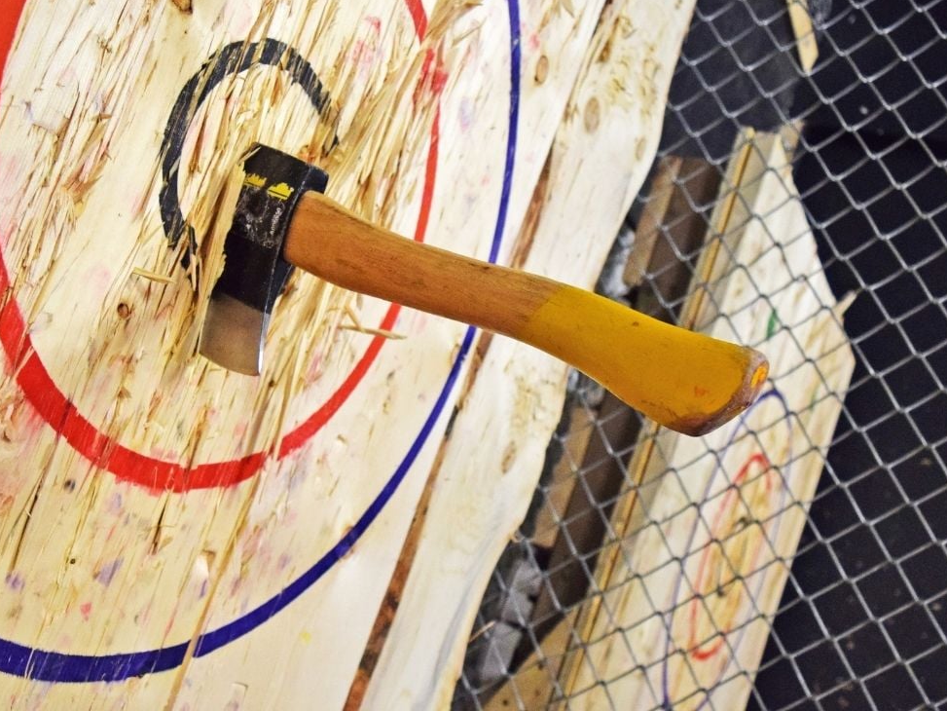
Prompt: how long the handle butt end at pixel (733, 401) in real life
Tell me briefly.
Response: Somewhere around 59 mm.

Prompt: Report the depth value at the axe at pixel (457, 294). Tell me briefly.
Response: Roughly 945 mm from the viewpoint.

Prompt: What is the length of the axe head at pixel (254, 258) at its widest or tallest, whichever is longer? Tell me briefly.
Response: close to 136 mm

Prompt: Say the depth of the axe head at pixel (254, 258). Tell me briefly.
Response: It's about 992 mm away.

